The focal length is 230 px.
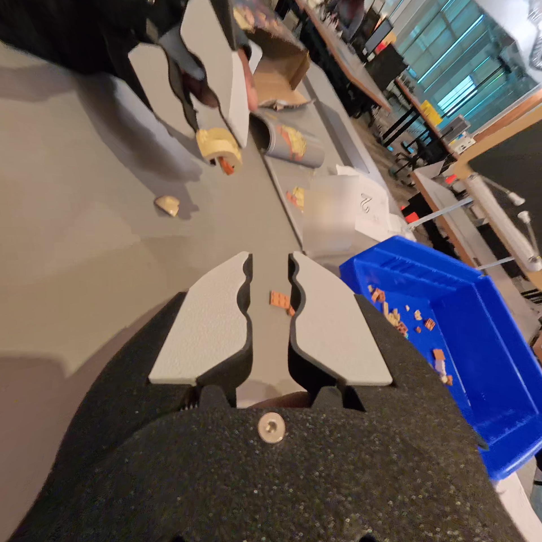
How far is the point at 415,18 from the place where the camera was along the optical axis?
492.2 centimetres

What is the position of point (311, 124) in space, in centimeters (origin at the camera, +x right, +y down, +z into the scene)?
(9.8, -35.3, 54.7)

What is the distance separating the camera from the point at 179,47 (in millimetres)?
176

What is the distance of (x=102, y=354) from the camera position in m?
0.152

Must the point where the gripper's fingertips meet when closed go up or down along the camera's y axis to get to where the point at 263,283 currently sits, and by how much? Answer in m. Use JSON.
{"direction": "down", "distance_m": 0.023}

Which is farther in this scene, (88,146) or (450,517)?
(88,146)

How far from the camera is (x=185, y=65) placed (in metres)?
0.188

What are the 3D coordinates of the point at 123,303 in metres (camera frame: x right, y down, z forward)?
(-0.111, 0.024, 0.172)

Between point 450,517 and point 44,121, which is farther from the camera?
point 44,121

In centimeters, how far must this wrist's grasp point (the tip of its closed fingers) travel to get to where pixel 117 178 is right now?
17.7

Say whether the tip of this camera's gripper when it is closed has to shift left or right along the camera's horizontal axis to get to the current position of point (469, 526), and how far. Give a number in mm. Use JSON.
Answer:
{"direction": "right", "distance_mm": 33}

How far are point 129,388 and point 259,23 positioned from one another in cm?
57.9

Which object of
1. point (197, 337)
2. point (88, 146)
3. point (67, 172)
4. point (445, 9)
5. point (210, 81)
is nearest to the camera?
point (197, 337)

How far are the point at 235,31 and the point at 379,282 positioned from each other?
32.5cm

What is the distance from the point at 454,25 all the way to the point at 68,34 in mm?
7792

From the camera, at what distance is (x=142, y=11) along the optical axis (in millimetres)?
153

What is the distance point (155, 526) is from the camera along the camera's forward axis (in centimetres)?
3.7

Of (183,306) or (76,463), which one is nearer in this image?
(76,463)

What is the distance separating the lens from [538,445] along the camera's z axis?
0.214 meters

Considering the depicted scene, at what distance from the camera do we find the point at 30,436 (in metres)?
0.121

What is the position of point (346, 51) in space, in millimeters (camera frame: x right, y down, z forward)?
(826, -2394, 2477)

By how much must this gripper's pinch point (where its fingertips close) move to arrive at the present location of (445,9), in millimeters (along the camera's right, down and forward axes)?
(3603, -5401, 4555)

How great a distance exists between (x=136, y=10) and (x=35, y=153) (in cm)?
13.1

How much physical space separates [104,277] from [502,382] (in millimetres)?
541

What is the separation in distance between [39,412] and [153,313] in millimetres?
79

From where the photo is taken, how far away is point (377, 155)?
12.950 ft

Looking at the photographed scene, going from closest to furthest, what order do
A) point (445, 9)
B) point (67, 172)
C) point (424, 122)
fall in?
point (67, 172) < point (424, 122) < point (445, 9)
